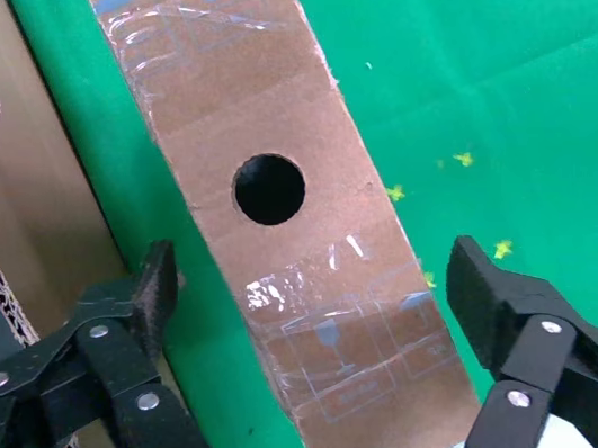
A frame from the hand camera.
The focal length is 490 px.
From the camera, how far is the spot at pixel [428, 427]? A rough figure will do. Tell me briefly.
14 centimetres.
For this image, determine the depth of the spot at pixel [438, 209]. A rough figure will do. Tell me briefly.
I'd estimate 41 centimetres.
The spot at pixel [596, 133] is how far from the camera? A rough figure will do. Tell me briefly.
Around 43 centimetres.
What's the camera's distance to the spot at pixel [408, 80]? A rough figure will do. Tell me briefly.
39 centimetres.
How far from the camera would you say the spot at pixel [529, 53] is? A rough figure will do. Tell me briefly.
The camera is 41 centimetres from the spot at pixel [529, 53].
